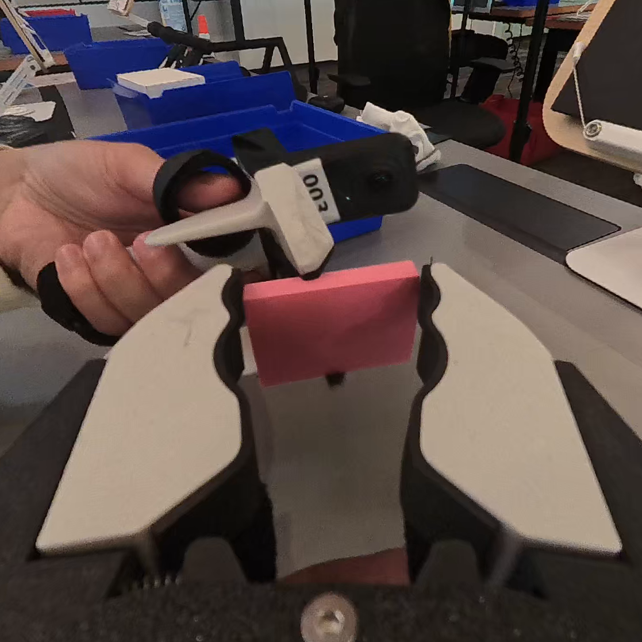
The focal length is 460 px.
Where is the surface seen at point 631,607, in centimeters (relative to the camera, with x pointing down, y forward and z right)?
(3.3, 5.5, 3.7)

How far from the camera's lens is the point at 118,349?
0.310 ft

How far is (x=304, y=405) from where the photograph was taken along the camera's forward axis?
0.317m

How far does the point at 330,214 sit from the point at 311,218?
0.429 feet

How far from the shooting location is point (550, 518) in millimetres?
64

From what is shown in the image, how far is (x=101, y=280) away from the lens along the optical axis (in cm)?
20.3

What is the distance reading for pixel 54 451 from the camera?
74 mm

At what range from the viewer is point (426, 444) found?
74 mm

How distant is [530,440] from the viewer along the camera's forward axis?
7.4 cm

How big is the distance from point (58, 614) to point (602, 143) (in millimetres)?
401

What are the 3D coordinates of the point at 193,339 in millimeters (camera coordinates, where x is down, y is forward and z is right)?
(3, 97, -26)

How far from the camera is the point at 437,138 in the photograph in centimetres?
75.9

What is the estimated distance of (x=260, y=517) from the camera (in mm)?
255

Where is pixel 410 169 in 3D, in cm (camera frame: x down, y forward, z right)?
(-8.7, 25.7, 5.1)

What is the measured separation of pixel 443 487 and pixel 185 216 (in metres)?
0.149
